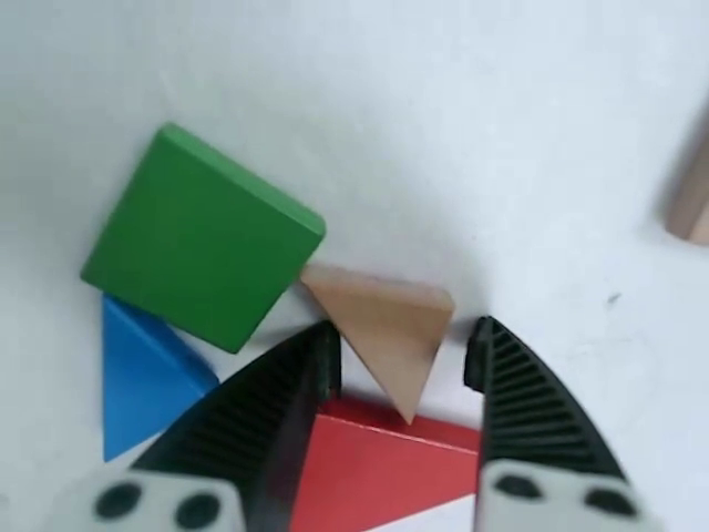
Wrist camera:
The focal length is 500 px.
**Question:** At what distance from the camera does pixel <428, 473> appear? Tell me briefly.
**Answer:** It's 15.9 centimeters away.

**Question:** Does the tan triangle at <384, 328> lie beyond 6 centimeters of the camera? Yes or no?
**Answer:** yes

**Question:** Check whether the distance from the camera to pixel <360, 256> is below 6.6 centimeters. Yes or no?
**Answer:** no

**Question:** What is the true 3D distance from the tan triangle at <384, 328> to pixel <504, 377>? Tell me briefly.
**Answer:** ~3.5 centimeters

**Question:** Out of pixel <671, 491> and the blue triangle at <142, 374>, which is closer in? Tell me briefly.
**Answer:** The blue triangle at <142, 374> is closer.

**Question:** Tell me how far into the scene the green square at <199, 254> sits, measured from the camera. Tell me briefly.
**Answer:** Approximately 11.7 centimeters.

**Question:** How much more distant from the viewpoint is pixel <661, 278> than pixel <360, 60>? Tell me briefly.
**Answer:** 2.9 centimeters more distance.

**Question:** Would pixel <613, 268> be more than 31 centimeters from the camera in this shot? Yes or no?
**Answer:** no

